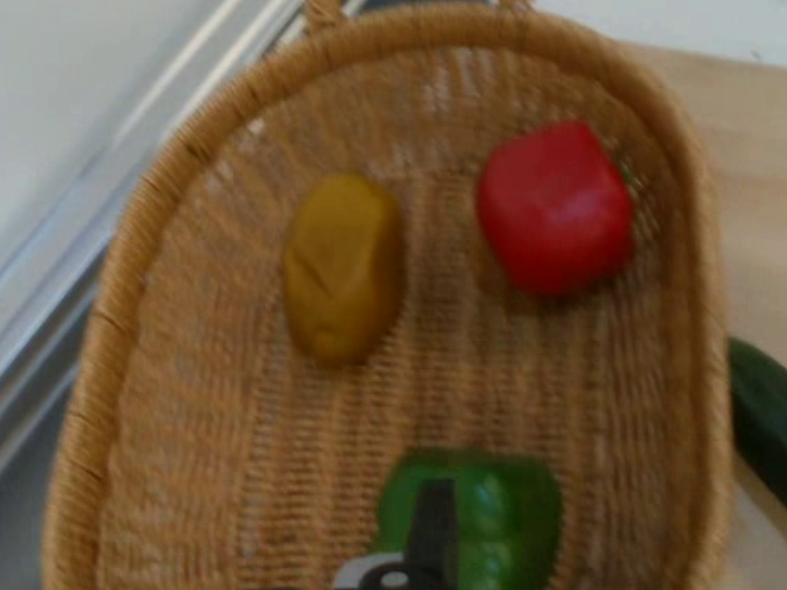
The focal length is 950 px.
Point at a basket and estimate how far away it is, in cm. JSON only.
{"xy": [141, 485], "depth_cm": 41.7}
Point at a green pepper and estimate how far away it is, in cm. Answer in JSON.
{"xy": [494, 507], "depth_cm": 33.2}
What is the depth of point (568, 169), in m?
0.40
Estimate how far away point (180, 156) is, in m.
0.45
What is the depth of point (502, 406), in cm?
43.2
